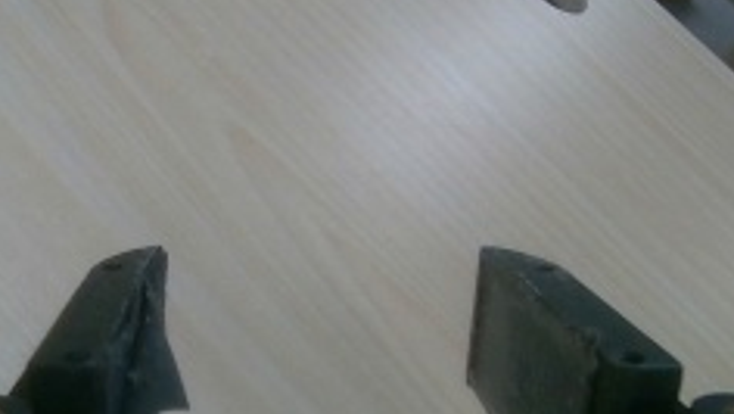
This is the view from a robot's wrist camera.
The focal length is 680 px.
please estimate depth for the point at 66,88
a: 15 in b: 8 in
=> b: 8 in
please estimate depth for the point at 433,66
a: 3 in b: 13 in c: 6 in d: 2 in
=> b: 13 in
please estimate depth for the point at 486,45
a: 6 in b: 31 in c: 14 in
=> c: 14 in
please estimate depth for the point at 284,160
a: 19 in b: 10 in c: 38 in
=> b: 10 in
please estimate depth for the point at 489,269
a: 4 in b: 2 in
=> a: 4 in
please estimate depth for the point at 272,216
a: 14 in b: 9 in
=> b: 9 in
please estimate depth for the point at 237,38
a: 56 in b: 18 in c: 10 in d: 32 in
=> c: 10 in
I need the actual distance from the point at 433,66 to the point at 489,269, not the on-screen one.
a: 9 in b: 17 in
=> a: 9 in
